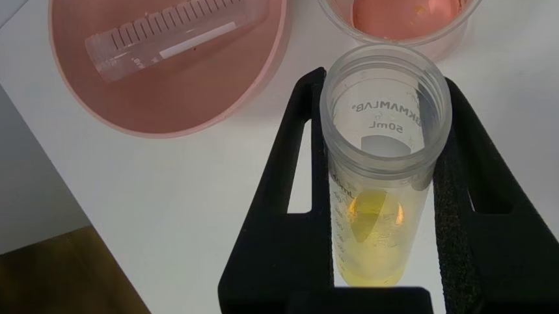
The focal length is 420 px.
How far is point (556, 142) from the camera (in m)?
0.265
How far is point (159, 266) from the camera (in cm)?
31.9
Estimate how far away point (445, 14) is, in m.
0.278
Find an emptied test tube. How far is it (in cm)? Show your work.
Location: (152, 38)
Edges: (172, 7), (187, 48)
Size in the image = √((187 - 172)² + (48 - 7)²) = 44 px
Actual size ≈ 2.7 cm
Depth = focal length × actual size / size in the image = 420 × 2.7 / 44 = 25.8 cm
